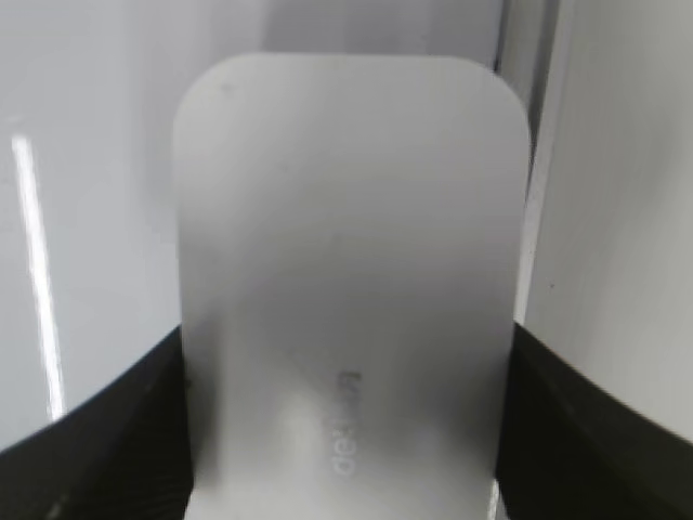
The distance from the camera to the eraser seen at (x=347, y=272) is 96 mm.
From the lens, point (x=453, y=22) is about 147 mm away.
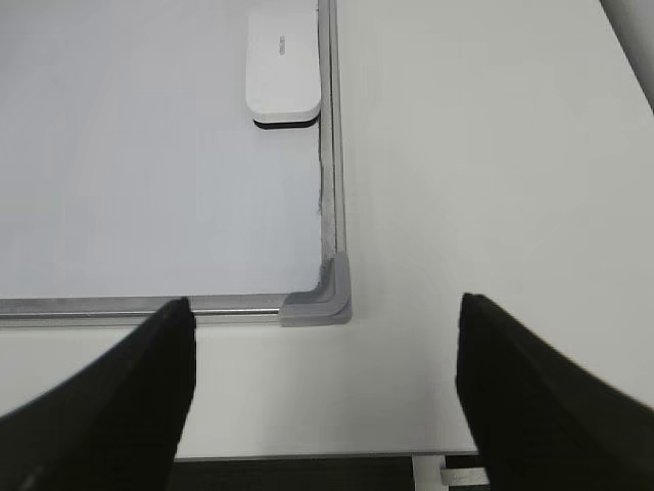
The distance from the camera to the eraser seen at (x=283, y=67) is 435 mm.
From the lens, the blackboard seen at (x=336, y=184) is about 380 mm away.
